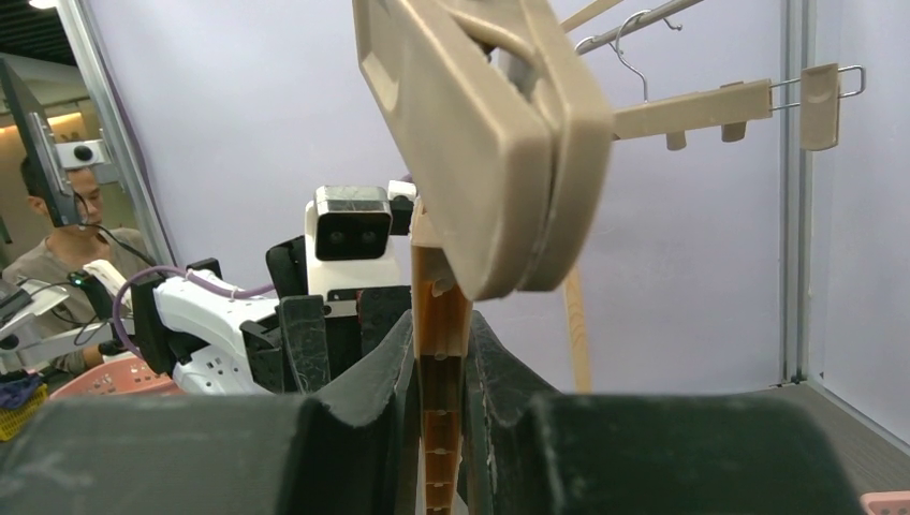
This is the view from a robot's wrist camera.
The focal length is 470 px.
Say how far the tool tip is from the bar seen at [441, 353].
0.043 metres
